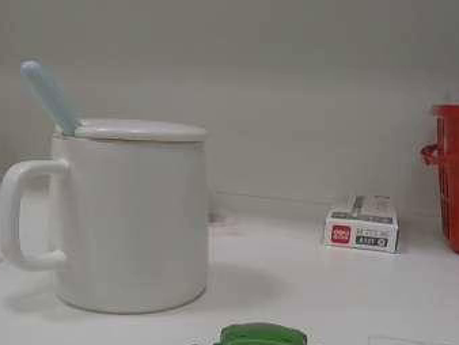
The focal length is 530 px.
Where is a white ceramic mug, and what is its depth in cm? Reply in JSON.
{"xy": [126, 178], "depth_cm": 25.9}
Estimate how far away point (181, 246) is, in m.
0.282
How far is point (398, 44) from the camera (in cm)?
54.0
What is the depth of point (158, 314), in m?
0.281
